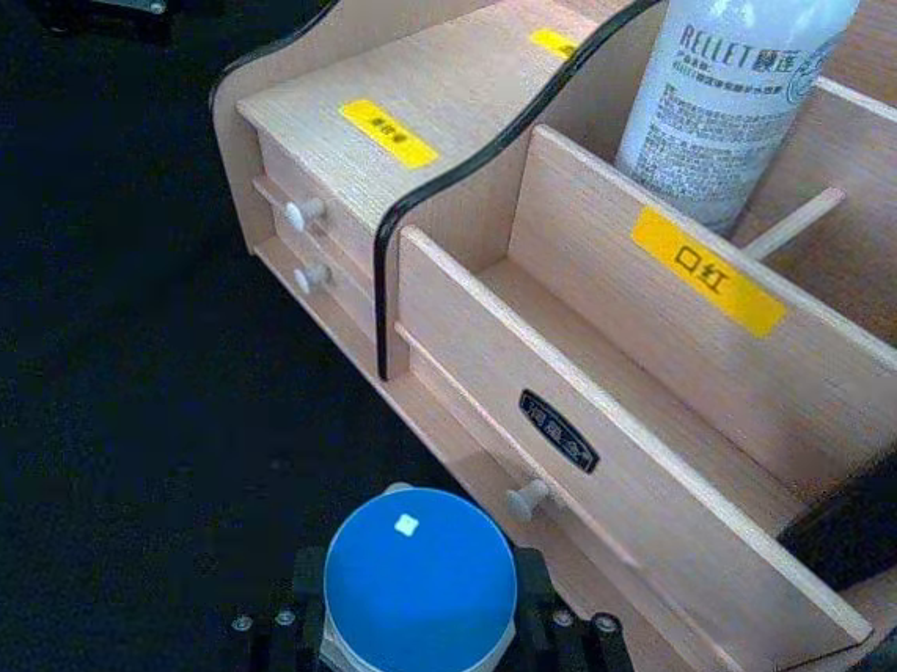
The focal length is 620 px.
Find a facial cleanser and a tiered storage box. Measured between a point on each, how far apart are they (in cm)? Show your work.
Facial cleanser: at (731, 94), depth ≈ 16.2 cm
Tiered storage box: at (599, 402), depth ≈ 16.2 cm
Gap across the image ≈ 8.9 cm
Depth gap = 16.2 − 16.2 = 0.0 cm
Total distance = √(gap across the image² + depth gap²) = √(8.9² + 0.0²) = 8.9 cm
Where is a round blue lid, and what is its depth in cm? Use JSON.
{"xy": [417, 577], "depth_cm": 17.1}
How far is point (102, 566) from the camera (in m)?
0.228
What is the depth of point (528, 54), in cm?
27.6
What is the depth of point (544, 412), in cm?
18.4
